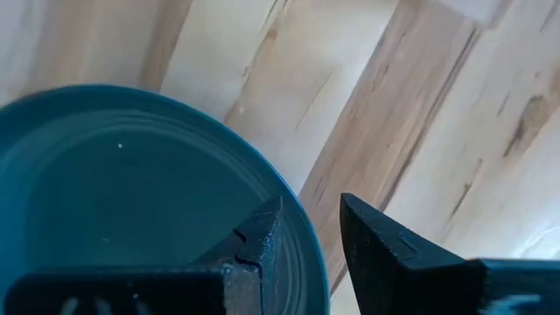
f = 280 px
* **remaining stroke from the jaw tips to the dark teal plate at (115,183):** 1.8 in.
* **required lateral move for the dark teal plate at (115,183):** Left.
